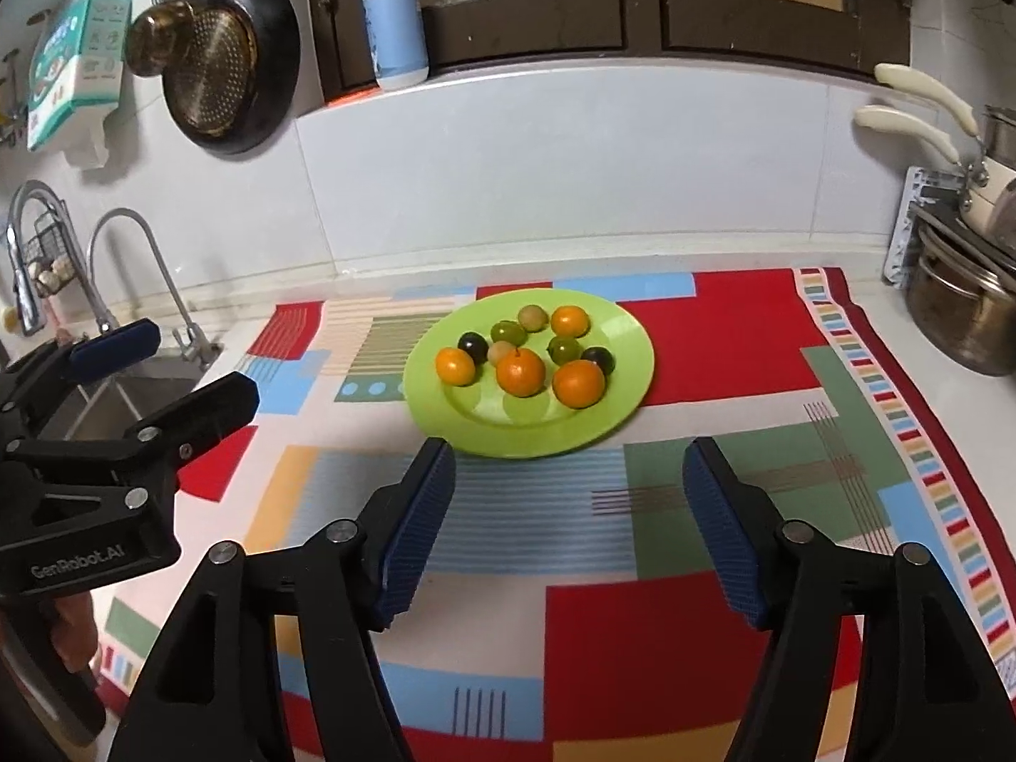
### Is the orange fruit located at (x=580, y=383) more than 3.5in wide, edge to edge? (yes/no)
No.

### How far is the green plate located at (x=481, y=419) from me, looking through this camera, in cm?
33.4cm from the camera.

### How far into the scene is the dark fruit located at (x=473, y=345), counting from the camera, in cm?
38.3cm, roughly.

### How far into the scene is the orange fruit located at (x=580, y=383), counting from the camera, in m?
0.320m from the camera.

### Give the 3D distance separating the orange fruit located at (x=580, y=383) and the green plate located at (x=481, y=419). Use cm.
8.4cm

